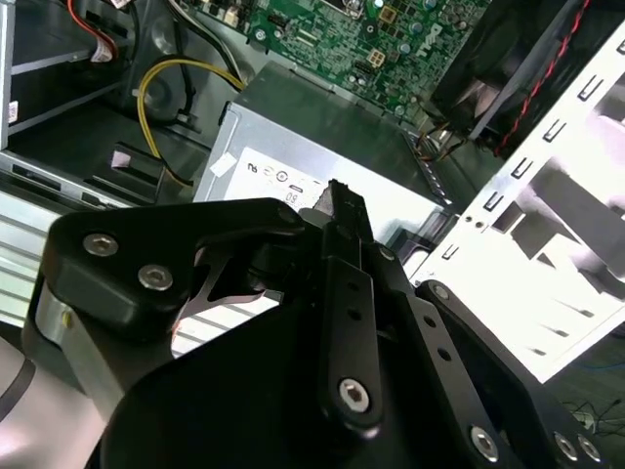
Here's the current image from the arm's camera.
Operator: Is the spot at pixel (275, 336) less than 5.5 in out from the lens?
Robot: yes
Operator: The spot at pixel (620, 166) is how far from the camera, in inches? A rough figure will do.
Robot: 14 in
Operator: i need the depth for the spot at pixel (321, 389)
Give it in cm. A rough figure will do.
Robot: 6 cm
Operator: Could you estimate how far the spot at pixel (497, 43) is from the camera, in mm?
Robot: 217 mm
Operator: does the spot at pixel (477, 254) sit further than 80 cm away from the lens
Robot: no
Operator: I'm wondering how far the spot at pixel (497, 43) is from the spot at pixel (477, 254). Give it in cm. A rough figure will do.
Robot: 26 cm
